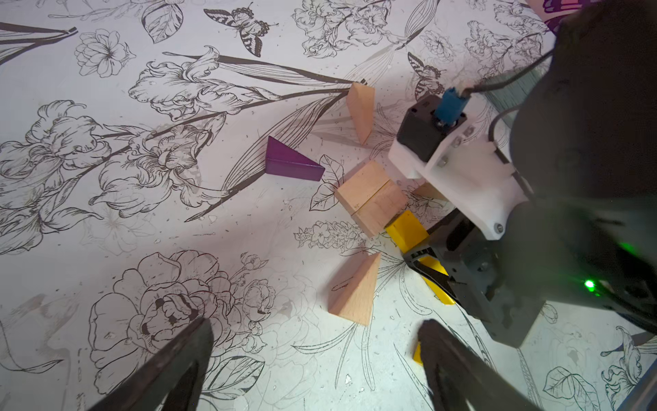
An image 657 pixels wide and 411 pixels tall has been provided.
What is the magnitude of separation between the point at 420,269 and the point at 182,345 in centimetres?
20.5

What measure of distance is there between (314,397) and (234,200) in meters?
0.17

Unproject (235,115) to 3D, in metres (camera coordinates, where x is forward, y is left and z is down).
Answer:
(0.260, 0.093, -0.090)

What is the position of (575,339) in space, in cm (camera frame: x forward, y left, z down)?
(25.1, -28.1, 14.1)

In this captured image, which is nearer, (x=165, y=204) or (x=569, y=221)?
(x=569, y=221)

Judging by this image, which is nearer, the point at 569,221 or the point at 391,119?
the point at 569,221

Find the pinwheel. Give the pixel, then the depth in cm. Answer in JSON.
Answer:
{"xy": [371, 198], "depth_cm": 24.3}

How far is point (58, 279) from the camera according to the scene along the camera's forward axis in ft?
0.59

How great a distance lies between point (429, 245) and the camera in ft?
0.58

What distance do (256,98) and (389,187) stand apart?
0.597ft

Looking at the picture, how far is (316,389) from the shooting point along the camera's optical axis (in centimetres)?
19.1

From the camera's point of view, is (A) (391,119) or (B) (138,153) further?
(A) (391,119)

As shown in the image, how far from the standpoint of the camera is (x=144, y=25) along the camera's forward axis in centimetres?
27.7

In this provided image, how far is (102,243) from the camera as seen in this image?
7.68 inches

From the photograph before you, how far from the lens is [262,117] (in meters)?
0.27

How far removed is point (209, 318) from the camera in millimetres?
192

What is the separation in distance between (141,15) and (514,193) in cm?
42.4

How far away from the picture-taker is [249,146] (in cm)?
25.1
